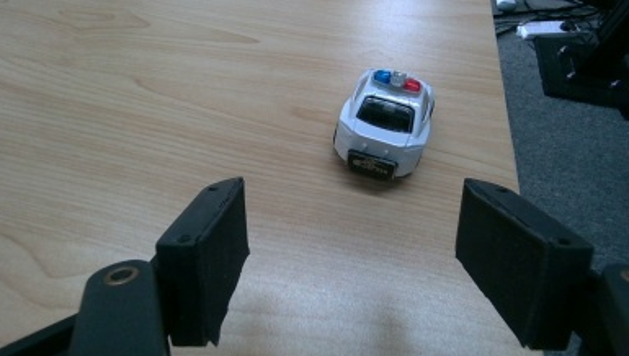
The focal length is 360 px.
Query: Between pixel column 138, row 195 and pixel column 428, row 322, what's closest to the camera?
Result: pixel column 428, row 322
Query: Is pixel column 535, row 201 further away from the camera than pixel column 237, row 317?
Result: yes
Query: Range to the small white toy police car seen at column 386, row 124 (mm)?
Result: 151
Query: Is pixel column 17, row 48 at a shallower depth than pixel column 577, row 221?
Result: yes
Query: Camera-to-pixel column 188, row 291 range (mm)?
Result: 68
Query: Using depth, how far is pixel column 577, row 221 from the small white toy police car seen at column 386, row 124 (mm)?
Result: 988
